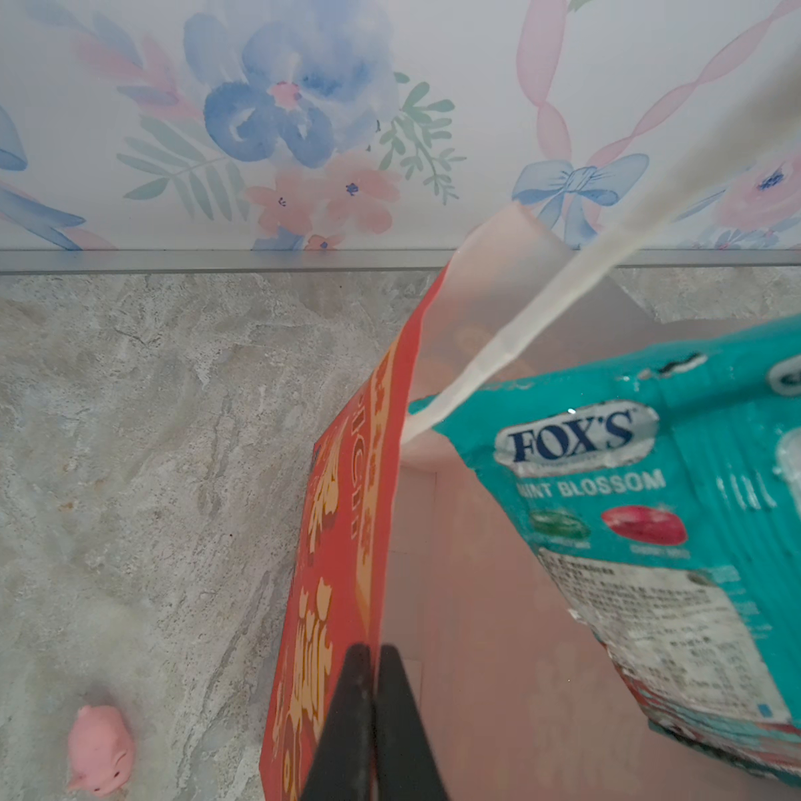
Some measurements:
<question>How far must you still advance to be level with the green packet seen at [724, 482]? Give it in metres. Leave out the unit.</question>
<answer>0.016</answer>
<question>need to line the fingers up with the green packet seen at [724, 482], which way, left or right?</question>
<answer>right</answer>
